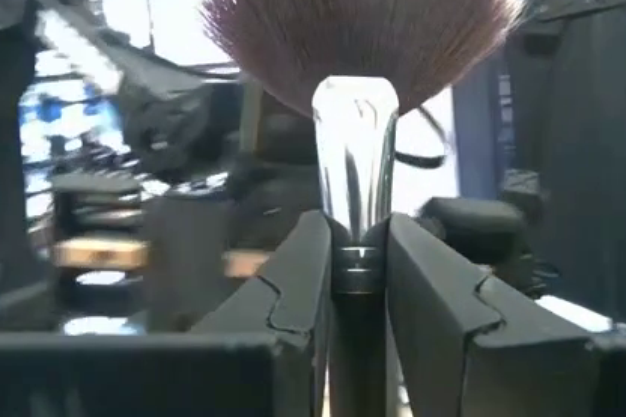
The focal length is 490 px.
Q: Find the true width of the silver ferrule near (352,101).
A: 0.6 in
Q: Depth of the silver ferrule near (352,101) from the viewer?
Options: 3.9 in | 1.1 in | 0.6 in | 2.1 in
A: 3.9 in
Q: How long is the silver ferrule near (352,101) please?
Options: 1.7 in | 1.1 in
A: 1.7 in
